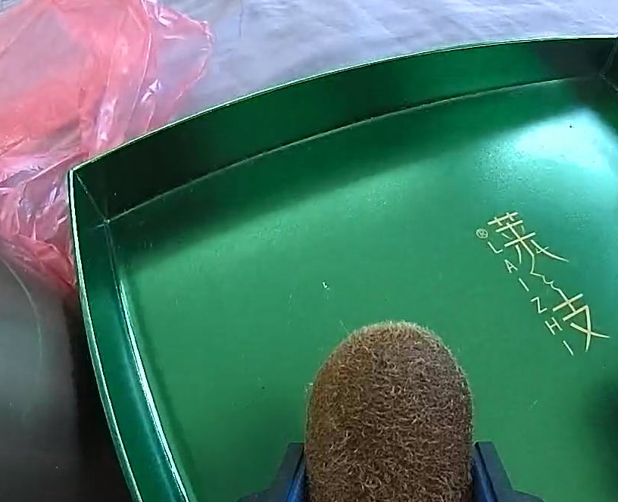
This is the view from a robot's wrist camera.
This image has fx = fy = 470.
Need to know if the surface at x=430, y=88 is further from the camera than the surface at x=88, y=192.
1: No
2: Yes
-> 2: Yes
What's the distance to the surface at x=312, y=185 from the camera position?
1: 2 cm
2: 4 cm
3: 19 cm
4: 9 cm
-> 3: 19 cm
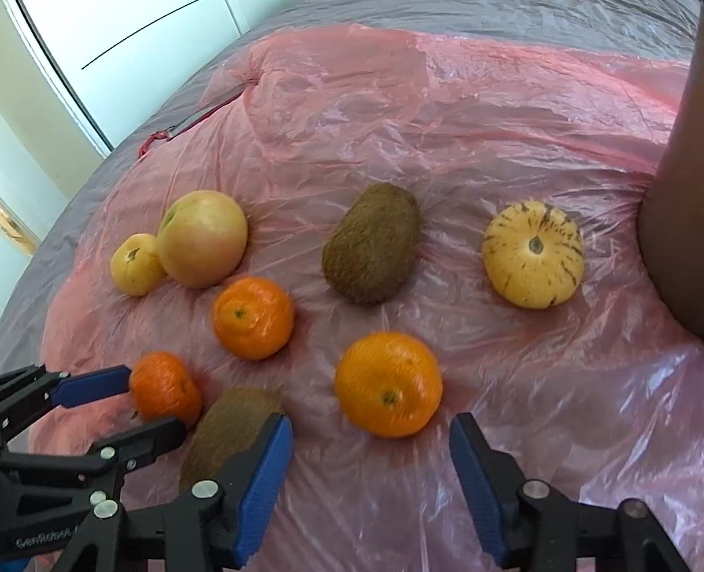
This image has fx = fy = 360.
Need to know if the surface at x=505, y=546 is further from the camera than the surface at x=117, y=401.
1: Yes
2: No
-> 2: No
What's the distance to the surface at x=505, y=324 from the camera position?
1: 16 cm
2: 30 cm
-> 1: 16 cm
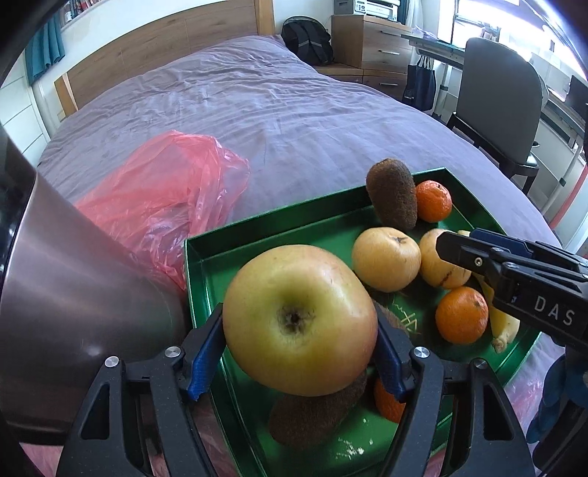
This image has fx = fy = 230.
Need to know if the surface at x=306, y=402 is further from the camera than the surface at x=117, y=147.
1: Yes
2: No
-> 2: No
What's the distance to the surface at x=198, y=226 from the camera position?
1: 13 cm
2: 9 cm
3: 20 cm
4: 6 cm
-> 3: 20 cm
